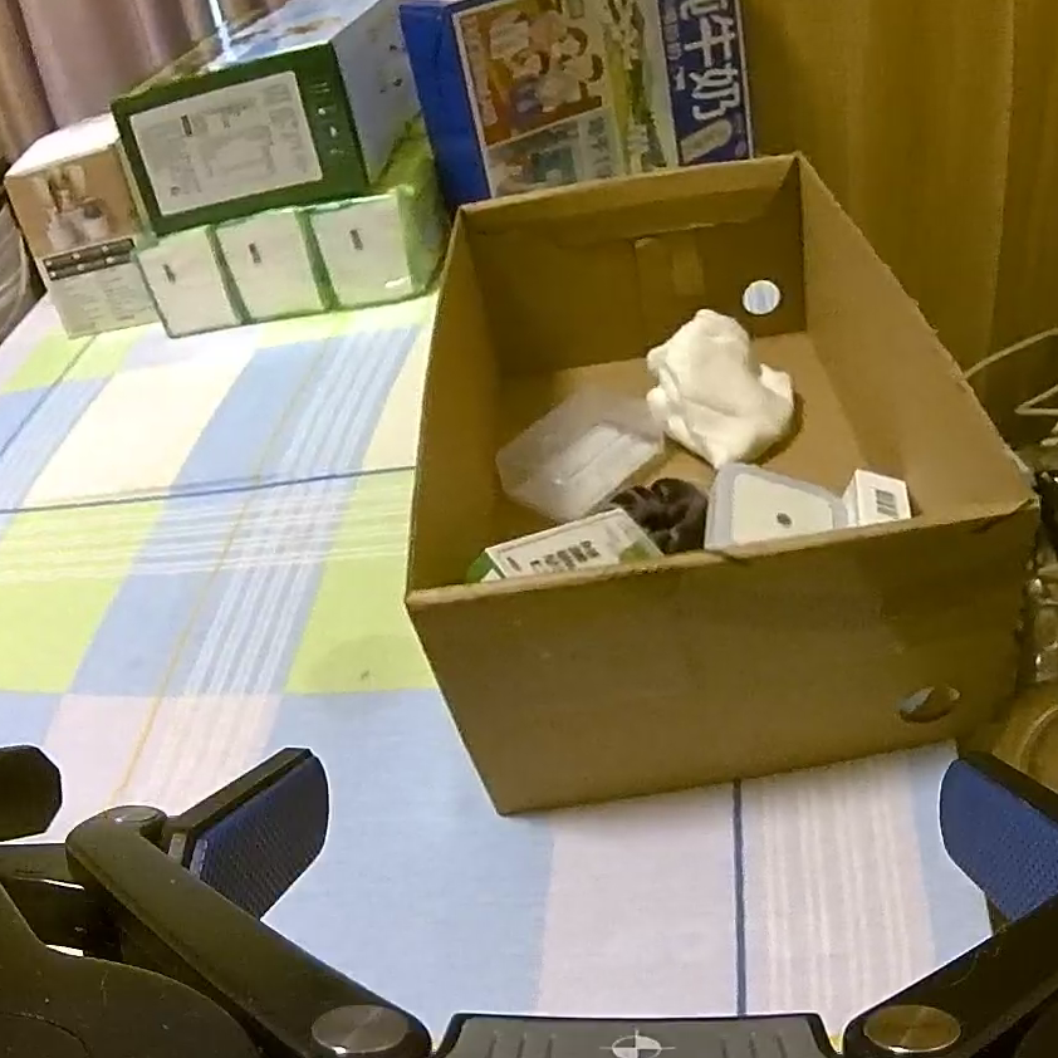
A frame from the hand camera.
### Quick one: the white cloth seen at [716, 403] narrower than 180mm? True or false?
true

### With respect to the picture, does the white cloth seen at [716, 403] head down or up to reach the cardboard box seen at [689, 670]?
down

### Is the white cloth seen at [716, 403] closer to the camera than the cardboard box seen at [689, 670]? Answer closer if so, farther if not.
farther

